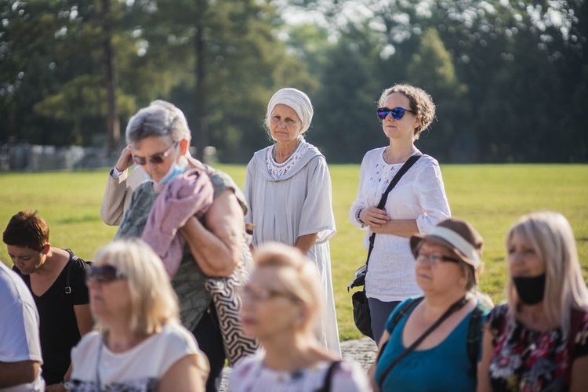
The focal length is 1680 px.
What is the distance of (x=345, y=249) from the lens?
33906 millimetres

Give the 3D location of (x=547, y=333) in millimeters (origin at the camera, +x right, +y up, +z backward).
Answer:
(1011, -548, -6711)

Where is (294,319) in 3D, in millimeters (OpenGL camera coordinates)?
(1, -416, -5672)

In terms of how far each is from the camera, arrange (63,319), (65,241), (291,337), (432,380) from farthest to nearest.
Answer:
1. (65,241)
2. (63,319)
3. (432,380)
4. (291,337)

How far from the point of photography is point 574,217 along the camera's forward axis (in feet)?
140

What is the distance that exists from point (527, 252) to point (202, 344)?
1965 mm

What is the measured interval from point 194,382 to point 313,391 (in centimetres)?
98

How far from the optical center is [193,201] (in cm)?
742

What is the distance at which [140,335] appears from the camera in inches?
259

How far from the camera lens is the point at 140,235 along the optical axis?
7.82 metres

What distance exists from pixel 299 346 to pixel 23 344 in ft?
9.30

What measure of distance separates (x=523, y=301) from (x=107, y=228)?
1310 inches

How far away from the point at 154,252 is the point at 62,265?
329 centimetres

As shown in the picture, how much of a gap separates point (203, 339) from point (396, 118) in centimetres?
308

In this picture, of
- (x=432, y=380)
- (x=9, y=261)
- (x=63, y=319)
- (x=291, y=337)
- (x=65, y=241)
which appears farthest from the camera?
(x=65, y=241)

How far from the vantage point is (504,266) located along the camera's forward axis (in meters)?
27.4

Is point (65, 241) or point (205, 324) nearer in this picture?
point (205, 324)

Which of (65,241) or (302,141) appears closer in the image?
(302,141)

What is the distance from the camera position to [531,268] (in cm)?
673

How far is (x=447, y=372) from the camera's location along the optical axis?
733 cm

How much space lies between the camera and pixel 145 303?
6.45 m

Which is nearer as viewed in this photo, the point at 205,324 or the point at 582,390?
the point at 582,390

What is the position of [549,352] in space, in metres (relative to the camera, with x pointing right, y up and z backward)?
(1.01, -0.62, -6.66)
